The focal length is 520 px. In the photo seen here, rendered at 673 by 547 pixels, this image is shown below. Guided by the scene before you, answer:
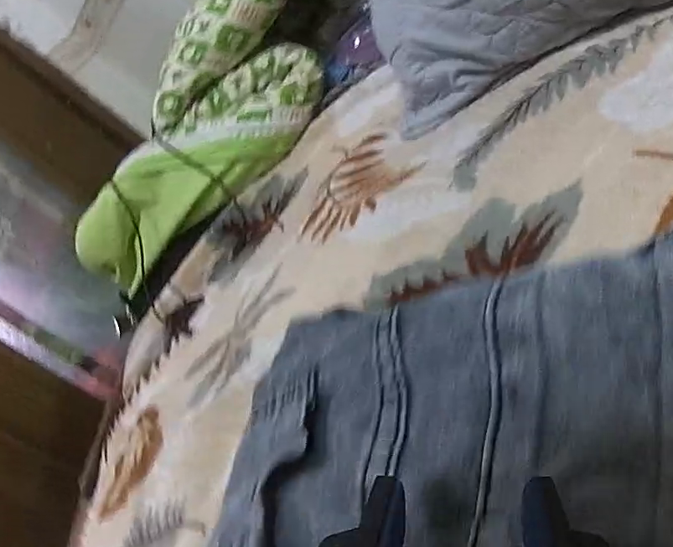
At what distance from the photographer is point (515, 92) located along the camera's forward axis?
379 mm

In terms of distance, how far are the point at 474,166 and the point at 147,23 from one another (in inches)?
40.61

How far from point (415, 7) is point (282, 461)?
0.375 meters

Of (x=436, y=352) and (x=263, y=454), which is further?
(x=263, y=454)

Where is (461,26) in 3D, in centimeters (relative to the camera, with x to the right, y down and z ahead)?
(8.9, -20.6, 38.0)

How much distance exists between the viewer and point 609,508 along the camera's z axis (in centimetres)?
9.8

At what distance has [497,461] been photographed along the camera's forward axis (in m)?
0.129

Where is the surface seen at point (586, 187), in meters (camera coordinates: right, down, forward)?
(0.131, -0.050, 0.253)

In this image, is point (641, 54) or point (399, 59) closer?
point (641, 54)

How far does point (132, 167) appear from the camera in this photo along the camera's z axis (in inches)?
25.29

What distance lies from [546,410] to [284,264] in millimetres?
367

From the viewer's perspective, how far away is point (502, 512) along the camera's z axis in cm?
11.9

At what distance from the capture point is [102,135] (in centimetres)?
118.1

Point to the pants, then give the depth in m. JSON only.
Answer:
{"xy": [533, 385], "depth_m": 0.135}

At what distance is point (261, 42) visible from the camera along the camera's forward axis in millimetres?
664

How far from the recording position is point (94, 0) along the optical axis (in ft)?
3.361

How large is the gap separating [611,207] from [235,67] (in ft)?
1.841

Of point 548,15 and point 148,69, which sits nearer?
point 548,15
